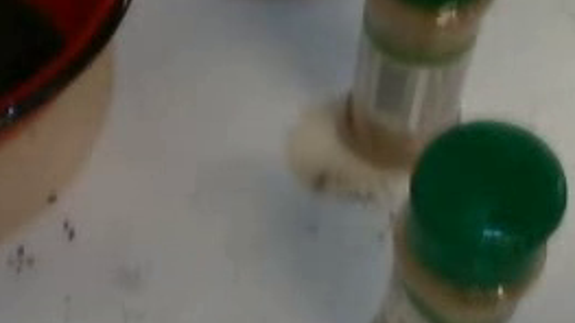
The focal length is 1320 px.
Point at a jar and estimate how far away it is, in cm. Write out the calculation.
Pixel: (484, 208)
Edge pixels: (394, 236), (528, 290)
Span in pixels = √((528 − 394)² + (290 − 236)²) = 144 px
Physical span ≈ 3.5 cm
Distance from the camera = focal length × physical span / span in pixels = 1320 × 3.5 / 144 = 32.1 cm
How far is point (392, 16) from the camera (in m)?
0.373
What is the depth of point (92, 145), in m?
0.445
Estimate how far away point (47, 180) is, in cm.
43.8
